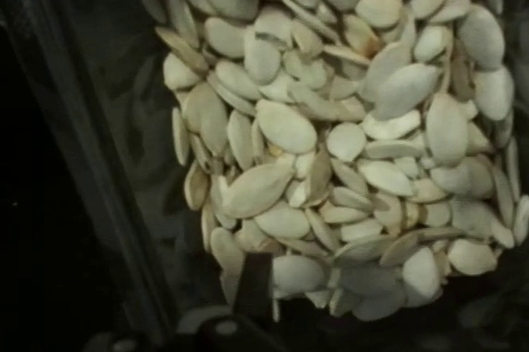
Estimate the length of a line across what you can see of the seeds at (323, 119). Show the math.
True span ≈ 10.4 cm
Edges: (172, 127), (511, 110)
Span in the image = √((511 - 172)² + (127 - 110)²) = 339 px
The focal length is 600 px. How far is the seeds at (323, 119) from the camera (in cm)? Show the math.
Distance = focal length · true span / span in the image = 600 · 10.4 / 339 = 18.4 cm
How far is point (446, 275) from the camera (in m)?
0.213
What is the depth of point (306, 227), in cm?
19.7
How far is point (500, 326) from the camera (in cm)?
20.3
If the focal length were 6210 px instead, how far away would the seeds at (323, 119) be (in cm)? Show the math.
Distance = focal length · true span / span in the image = 6210 · 10.4 / 339 = 190.5 cm
